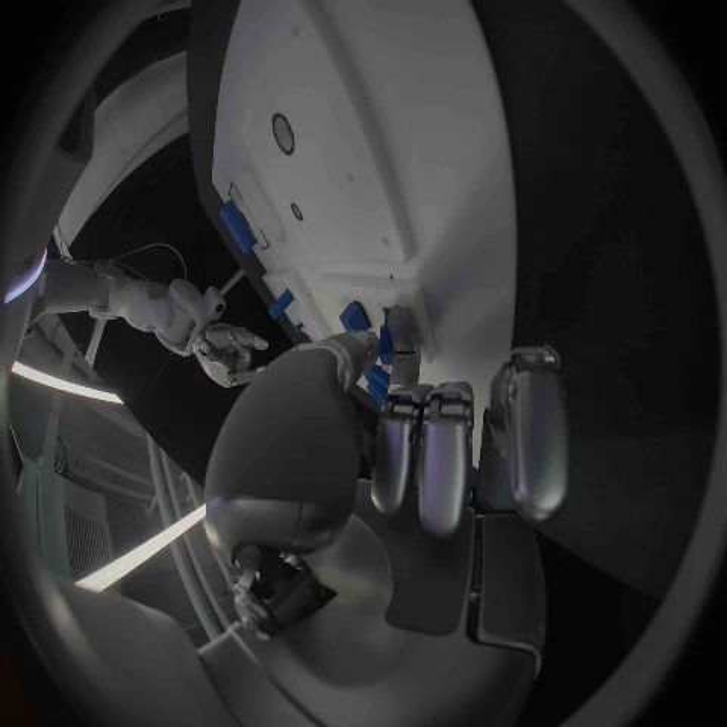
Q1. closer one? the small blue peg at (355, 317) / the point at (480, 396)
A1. The point at (480, 396)

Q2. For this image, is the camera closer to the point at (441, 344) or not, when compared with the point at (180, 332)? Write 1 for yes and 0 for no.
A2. 1

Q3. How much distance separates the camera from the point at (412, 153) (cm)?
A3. 6.7 centimeters

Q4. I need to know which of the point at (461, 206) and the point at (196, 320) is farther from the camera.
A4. The point at (196, 320)

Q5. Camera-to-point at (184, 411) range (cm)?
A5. 101.8 centimeters

